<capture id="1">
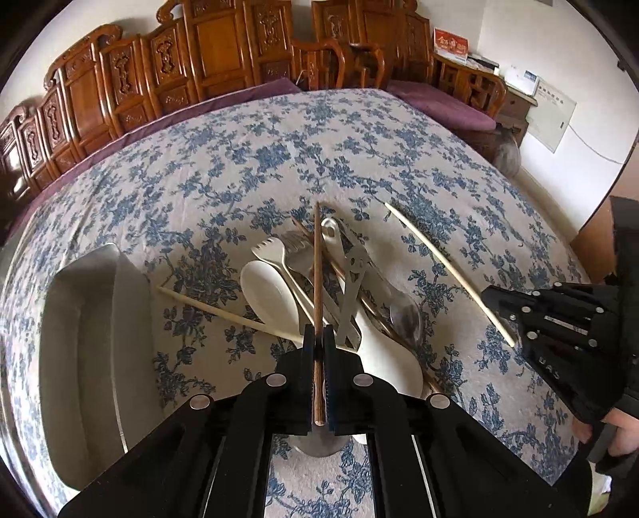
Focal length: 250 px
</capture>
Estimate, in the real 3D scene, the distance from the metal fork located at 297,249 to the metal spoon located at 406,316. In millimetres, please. 105
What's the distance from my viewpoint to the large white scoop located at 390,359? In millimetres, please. 145
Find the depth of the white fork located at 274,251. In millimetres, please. 193
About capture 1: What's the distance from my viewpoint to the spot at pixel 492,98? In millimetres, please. 737
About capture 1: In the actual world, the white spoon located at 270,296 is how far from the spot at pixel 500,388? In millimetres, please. 208
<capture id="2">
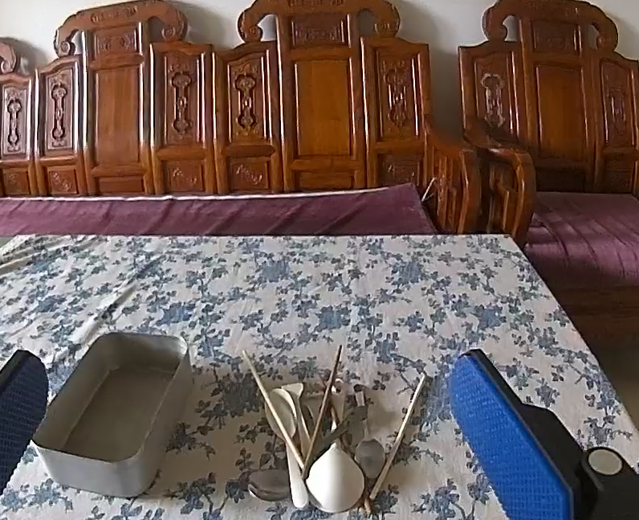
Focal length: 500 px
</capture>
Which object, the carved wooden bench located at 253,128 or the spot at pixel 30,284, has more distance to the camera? carved wooden bench located at 253,128
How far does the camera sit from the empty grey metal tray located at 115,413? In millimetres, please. 519
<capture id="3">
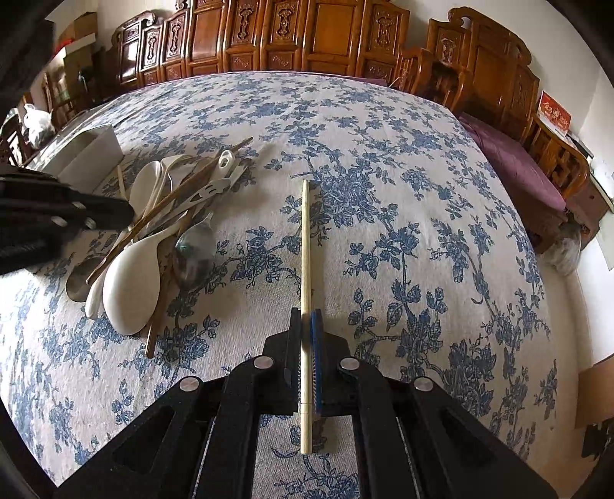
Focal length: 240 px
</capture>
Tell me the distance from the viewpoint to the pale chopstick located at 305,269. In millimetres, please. 144
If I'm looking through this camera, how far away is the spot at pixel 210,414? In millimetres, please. 62
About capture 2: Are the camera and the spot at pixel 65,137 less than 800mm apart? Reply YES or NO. NO.
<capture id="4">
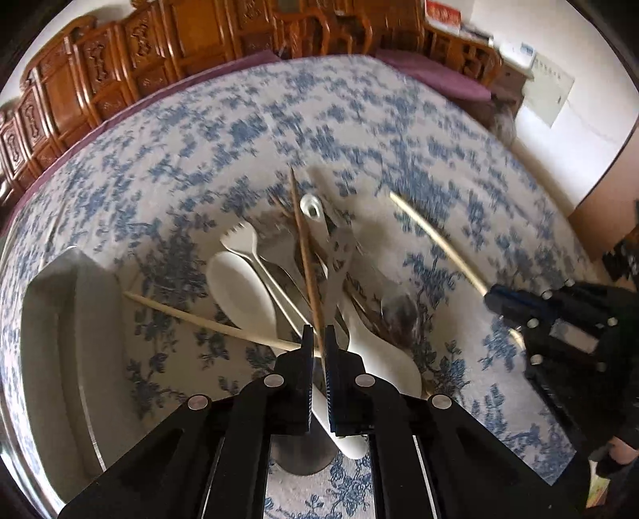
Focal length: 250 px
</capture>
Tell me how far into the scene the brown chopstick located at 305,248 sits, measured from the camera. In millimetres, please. 166
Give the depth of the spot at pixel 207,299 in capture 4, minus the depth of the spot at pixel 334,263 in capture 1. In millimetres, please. -41
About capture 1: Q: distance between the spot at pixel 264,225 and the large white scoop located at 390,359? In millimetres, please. 169
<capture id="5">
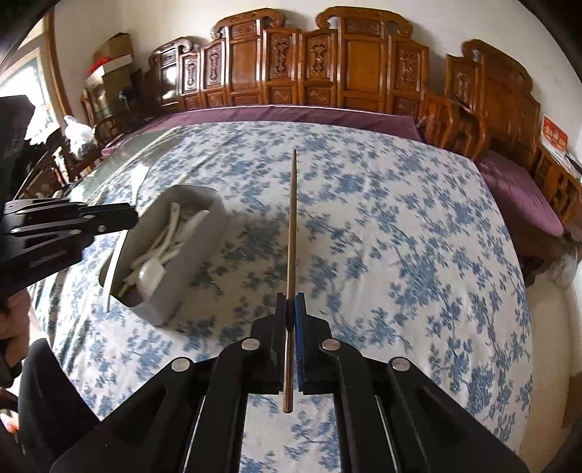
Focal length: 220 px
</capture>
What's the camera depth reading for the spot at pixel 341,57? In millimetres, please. 855
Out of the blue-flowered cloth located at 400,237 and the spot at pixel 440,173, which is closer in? blue-flowered cloth located at 400,237
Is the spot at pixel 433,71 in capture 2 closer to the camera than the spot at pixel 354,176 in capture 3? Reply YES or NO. NO.
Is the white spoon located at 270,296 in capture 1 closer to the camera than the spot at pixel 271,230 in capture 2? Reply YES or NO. YES.
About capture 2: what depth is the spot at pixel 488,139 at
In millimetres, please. 1284
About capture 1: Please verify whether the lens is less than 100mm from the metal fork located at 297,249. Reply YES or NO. NO.
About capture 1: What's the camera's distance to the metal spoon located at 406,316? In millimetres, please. 185
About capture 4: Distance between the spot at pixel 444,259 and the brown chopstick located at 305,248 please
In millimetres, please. 111
